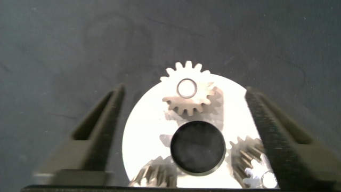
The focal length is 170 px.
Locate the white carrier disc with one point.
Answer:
(143, 125)

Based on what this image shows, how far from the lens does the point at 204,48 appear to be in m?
0.167

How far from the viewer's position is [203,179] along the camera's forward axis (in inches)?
6.02

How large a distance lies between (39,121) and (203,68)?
17.0 cm

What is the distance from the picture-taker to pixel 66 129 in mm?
169

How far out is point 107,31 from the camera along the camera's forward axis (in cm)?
17.1

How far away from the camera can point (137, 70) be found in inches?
6.62

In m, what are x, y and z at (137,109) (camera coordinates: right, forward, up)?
(-0.029, 0.155, -0.012)

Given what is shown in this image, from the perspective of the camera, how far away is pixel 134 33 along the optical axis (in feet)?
0.557

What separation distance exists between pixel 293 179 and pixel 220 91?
8.6 cm

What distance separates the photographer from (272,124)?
0.091 meters

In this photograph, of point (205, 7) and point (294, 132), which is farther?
point (205, 7)

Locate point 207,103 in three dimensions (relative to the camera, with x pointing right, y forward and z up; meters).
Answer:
(0.032, 0.149, -0.007)

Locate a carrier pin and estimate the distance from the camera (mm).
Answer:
[186, 88], 148 mm

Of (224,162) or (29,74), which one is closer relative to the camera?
(224,162)

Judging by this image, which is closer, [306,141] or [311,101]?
[306,141]

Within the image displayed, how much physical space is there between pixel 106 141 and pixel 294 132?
9.6 centimetres

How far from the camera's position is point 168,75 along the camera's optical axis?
0.167 m

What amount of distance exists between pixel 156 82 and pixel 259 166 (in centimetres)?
11.0
